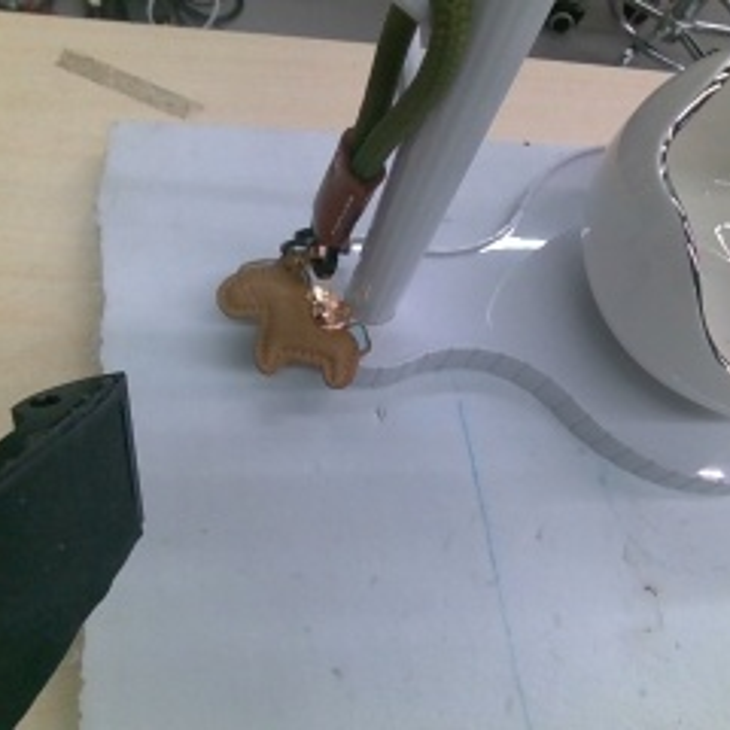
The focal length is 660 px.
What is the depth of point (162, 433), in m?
0.227
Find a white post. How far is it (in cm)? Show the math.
Position in the image: (433, 159)
Endpoints: (411, 138), (468, 167)
Apparent size = sqrt((468 - 411)^2 + (167 - 138)^2) = 64 px
Real size ≈ 1.7 cm
Distance = focal length * real size / apparent size = 660 * 1.7 / 64 = 17.5 cm
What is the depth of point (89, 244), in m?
0.270
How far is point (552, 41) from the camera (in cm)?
138.1
